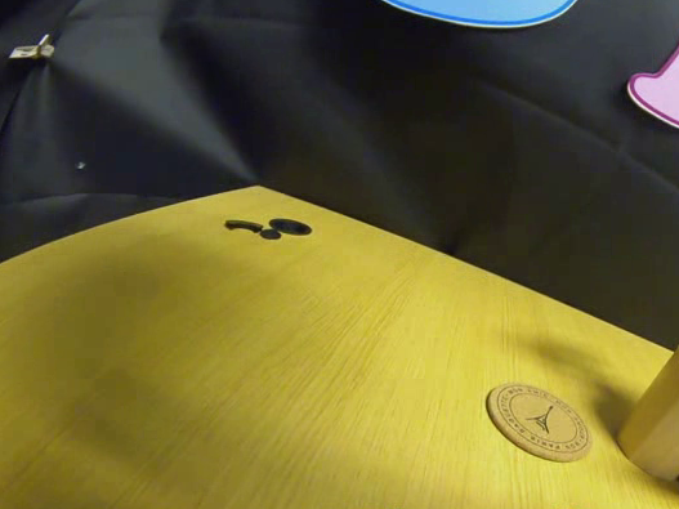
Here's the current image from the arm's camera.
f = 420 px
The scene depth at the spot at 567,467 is 8.0 inches.
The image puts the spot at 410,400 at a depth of 9.8 inches.
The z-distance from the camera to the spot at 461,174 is 20.2 inches.
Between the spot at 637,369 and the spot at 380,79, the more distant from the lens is the spot at 380,79.
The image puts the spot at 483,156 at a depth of 19.2 inches.
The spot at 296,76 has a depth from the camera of 20.4 inches.
